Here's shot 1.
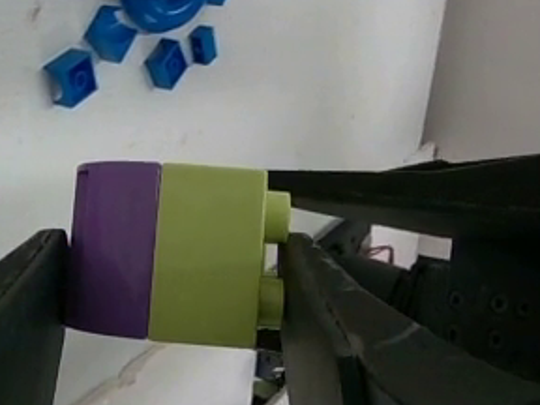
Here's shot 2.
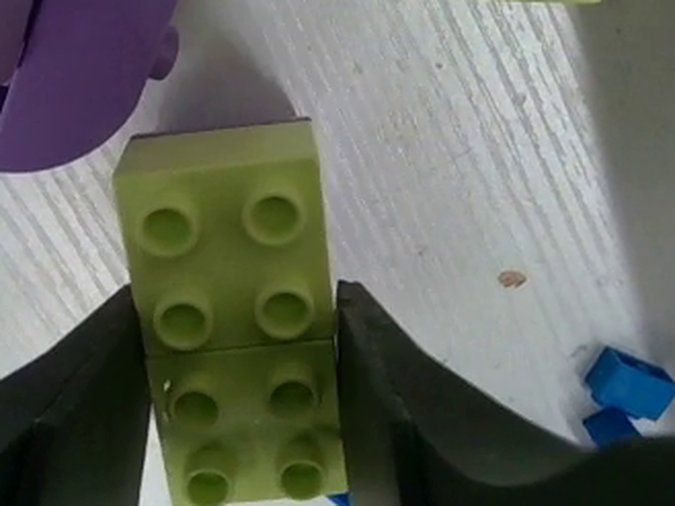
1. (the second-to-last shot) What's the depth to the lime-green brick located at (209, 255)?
about 13.5 centimetres
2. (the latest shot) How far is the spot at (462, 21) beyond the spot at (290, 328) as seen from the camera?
about 2.4 centimetres
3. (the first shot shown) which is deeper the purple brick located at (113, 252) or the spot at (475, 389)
the purple brick located at (113, 252)
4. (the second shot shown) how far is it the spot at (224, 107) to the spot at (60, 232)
about 4.3 centimetres
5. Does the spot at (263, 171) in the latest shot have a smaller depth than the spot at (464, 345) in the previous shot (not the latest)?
yes
